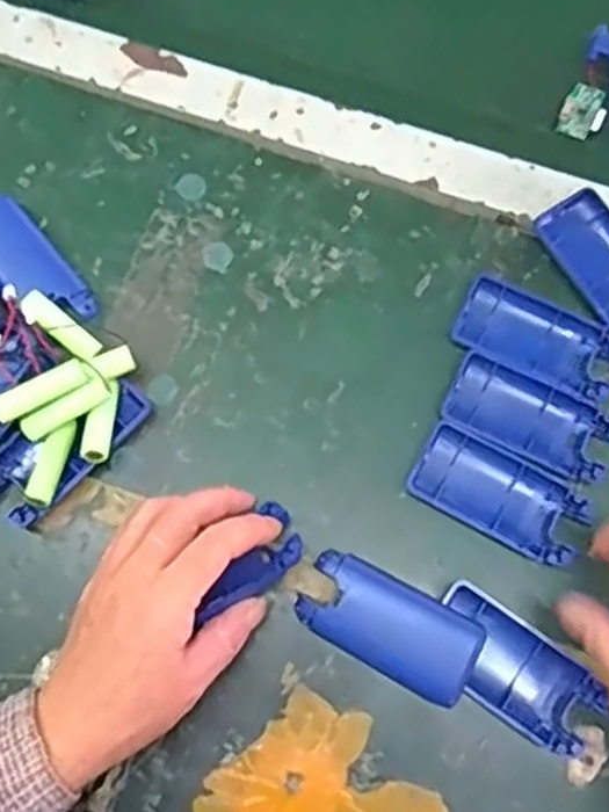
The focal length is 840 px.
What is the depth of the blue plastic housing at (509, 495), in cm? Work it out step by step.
Edges: (410, 469), (574, 555)
Real size: about 10.1 cm
Apparent size = sqrt((574 - 410)^2 + (555 - 469)^2) = 185 px
Distance = focal length * real size / apparent size = 840 * 10.1 / 185 = 45.9 cm
